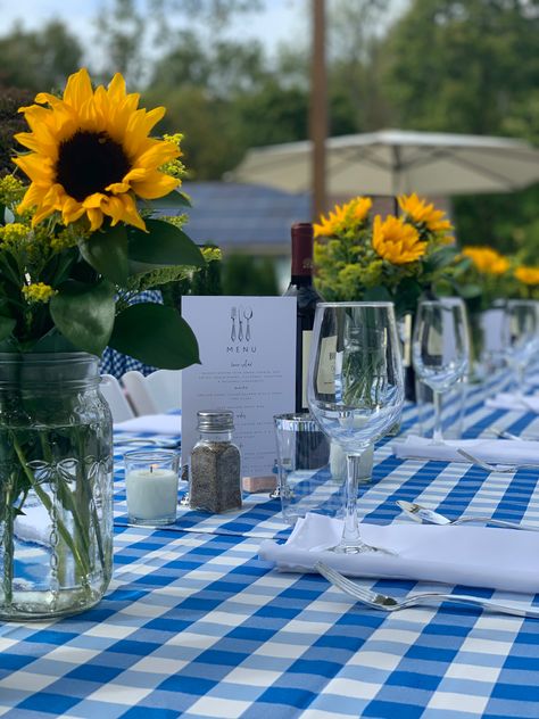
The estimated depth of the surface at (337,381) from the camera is 55.9 inches.
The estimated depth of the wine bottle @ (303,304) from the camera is 73.6 inches.
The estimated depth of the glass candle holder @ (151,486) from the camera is 63.1 inches.
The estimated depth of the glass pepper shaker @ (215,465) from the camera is 65.1 inches.
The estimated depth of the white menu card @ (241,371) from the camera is 68.7 inches.
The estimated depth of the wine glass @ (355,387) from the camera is 55.8 inches.
